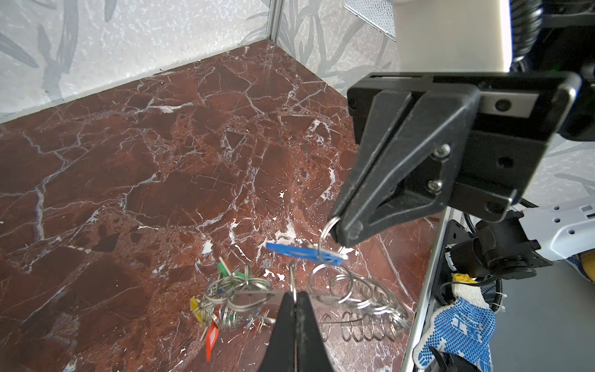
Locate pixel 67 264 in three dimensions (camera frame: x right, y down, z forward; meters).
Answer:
(-0.295, 0.096, 0.269)

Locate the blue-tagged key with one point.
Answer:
[299,251]

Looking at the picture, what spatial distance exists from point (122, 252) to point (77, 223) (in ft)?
0.250

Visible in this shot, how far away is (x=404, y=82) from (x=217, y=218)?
1.059 ft

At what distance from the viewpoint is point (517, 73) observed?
0.097 metres

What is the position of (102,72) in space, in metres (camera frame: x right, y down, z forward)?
(-0.400, -0.218, 0.430)

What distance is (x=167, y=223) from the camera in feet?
1.073

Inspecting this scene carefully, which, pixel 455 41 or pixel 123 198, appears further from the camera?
pixel 123 198

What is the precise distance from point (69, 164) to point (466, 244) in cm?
70.4

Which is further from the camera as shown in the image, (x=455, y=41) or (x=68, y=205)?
(x=68, y=205)

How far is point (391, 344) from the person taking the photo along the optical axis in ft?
1.081

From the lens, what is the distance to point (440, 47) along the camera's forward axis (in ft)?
0.345

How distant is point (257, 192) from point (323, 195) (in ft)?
0.452

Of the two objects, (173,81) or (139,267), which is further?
(173,81)

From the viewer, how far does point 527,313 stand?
42.9cm

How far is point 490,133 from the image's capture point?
0.102 m

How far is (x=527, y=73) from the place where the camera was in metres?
0.094

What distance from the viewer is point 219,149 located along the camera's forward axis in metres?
0.424

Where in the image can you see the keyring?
(251,294)
